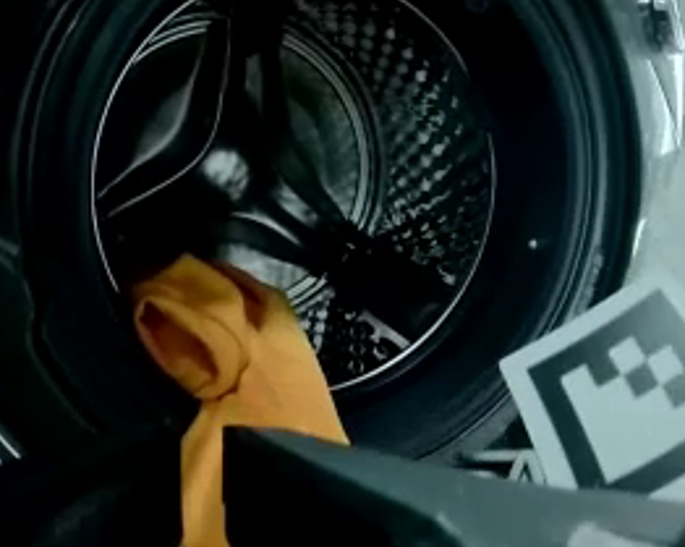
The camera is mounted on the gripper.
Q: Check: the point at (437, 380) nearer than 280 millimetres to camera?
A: Nope
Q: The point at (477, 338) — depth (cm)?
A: 35.7 centimetres
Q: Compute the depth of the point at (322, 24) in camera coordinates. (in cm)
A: 55.8 centimetres
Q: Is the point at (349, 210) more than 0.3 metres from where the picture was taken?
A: Yep
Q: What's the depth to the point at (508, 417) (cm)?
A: 34.5 centimetres
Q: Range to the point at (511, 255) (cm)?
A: 35.4 centimetres
